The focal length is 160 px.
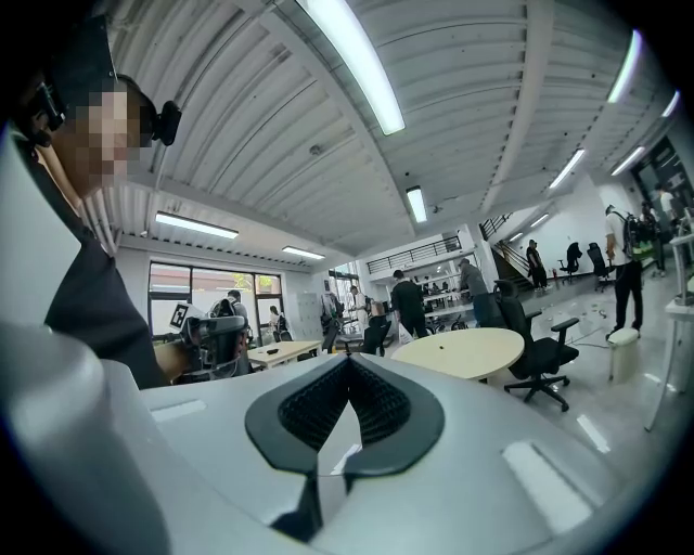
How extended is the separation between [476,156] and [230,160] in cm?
328.4

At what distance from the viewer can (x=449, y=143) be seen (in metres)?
1.57

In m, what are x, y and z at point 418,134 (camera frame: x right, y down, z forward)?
(0.801, -1.605, 1.470)

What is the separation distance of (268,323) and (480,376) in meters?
4.93

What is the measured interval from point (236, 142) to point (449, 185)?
3254mm

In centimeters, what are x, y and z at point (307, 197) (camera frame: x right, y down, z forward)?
(-63.2, -117.1, 235.0)

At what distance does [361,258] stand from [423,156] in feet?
11.61

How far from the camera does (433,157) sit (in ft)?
6.02

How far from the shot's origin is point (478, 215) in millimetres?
3507

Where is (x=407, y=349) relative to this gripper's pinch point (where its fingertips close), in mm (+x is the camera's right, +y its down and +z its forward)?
(535, 631, 1248)

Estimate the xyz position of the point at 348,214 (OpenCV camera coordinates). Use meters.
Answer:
(0.002, -1.165, 3.078)

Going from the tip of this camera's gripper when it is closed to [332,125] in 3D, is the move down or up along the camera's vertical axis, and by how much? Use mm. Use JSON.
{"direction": "up", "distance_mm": 1513}

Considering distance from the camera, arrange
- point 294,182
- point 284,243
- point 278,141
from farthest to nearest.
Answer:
1. point 284,243
2. point 294,182
3. point 278,141

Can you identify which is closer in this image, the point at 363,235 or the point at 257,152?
the point at 257,152

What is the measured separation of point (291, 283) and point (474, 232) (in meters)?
5.49

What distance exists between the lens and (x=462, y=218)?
12.273 feet

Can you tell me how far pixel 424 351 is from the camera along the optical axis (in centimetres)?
118.3

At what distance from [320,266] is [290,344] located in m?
3.47

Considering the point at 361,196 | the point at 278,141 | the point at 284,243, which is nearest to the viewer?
the point at 278,141

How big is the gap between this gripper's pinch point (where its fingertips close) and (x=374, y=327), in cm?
217.2

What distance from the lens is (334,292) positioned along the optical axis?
18.910 ft

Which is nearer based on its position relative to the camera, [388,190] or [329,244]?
[388,190]

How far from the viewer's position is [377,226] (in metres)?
3.80

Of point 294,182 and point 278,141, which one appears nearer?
point 278,141

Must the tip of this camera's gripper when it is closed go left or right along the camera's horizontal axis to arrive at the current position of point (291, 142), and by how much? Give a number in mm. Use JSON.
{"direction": "left", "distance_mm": 587}

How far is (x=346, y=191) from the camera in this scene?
2381mm

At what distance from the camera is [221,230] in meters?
2.01
